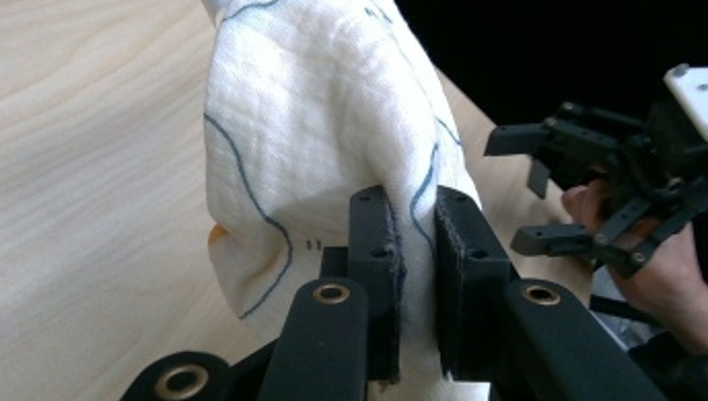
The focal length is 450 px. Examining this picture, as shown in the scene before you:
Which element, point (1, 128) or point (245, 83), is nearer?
point (245, 83)

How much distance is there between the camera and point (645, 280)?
1.054 ft

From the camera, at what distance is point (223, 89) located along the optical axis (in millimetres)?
96

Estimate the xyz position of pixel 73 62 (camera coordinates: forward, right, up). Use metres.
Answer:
(0.236, -0.147, 0.072)

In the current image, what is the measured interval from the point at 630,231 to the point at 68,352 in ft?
0.969

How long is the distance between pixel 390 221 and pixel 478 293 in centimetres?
2.3

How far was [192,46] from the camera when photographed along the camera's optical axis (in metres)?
0.284

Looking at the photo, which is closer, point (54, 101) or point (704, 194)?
point (54, 101)

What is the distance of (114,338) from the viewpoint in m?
0.186

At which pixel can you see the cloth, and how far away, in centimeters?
(313,103), 10.0 centimeters

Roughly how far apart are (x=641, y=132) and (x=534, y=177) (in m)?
0.119

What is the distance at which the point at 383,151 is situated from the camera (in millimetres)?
97

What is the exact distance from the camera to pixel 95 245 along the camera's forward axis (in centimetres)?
19.9

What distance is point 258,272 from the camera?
0.125 metres

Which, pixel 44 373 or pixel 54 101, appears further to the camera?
pixel 54 101

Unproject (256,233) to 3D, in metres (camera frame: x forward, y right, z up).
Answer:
(0.112, -0.024, -0.008)

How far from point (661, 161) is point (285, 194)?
0.878 feet

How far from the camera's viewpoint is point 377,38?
0.103 m
